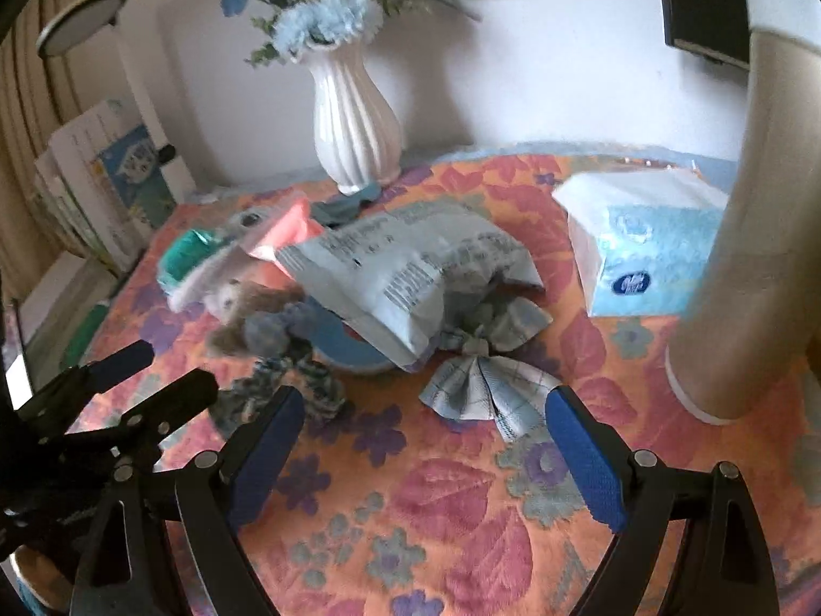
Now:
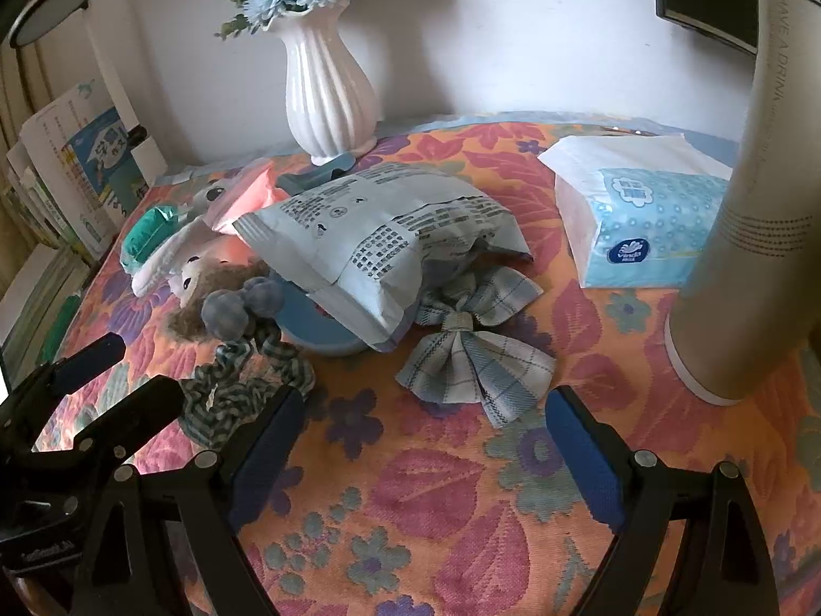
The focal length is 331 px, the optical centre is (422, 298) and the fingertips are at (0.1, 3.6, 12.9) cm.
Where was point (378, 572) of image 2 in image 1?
[395, 569]
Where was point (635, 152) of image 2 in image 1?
[641, 188]
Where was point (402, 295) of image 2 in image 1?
[426, 324]
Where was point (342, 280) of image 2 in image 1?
[375, 310]
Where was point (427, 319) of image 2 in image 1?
[448, 344]
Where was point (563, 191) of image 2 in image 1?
[574, 227]
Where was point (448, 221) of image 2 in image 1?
[468, 259]
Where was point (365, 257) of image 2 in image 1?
[395, 291]
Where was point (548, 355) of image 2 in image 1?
[556, 378]
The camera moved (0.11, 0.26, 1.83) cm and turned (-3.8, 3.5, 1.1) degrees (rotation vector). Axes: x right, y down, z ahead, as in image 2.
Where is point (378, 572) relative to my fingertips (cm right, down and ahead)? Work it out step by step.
Match in image 1: (395, 569)
Lens distortion: large, but it mostly cancels out here
Corrected for the turn = (395, 569) rotated by (3.8, -3.5, -1.1) degrees = (381, 536)
Parallax in y = 536 - 572 = -36 px
Pixels from centre = 536 - 298 = 238 px
Depth = (focal length × move down - pixels from centre × move ahead) / parallax = (331 × 0.26 - 238 × 1.83) / (-36) = (86.06 - 435.54) / (-36) = -349.48 / (-36) = 9.7 cm
Right of the camera ≈ -1.8 cm
Down from the camera ≈ 10.9 cm
From the fingertips = (right, down, depth) - fingertips = (-1.8, 10.9, 9.7) - (0.1, 3.6, 12.9) = (-1.9, 7.3, -3.2) cm
Would the fingertips close on that exact spot? no
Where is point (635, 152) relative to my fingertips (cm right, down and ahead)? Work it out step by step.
Match in image 1: (641, 188)
Lens distortion: too large to triangulate
Estimated depth ≈ 15.0 cm
Right of the camera ≈ 12.4 cm
Down from the camera ≈ -8.5 cm
From the fingertips = (right, down, depth) - fingertips = (12.4, -8.5, 15.0) - (0.1, 3.6, 12.9) = (12.3, -12.1, 2.1) cm
Would the fingertips close on that exact spot? no
